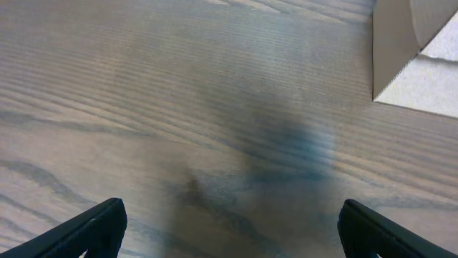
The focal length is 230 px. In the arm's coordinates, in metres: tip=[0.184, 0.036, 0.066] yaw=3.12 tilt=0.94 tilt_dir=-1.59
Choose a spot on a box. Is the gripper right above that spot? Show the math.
Box: pixel (416, 24)
Where the gripper would land: (230, 228)
Gap right in the image ≈ 0.131 m
Gap up in the image ≈ 0.129 m
Image right, in the arm's axes = (cos(yaw), sin(yaw)) = (cos(3.12), sin(3.12)) = (-1.000, 0.022)
Image up, in the arm's axes = (-sin(yaw), cos(yaw)) = (-0.022, -1.000)
Move = gap right · image right + gap up · image up = 0.131 · (-1.000, 0.022) + 0.129 · (-0.022, -1.000) = (-0.134, -0.126) m
Goal = tip + move = (0.184, 0.036) + (-0.134, -0.126) = (0.050, -0.090) m
Length of the move = √((-0.134)² + (-0.126)²) = 0.184 m
Lined up (within 0.02 m)? 0.184 ≥ 0.02, so no
